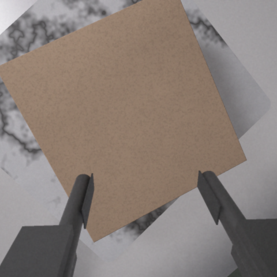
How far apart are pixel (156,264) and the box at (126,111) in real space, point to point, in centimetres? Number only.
22.2
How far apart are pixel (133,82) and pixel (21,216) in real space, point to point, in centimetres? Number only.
21.1
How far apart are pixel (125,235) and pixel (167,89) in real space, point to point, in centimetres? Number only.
19.6
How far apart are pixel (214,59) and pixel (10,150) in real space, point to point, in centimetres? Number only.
27.2
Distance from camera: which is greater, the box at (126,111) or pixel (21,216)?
pixel (21,216)
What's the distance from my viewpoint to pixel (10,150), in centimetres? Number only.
27.0
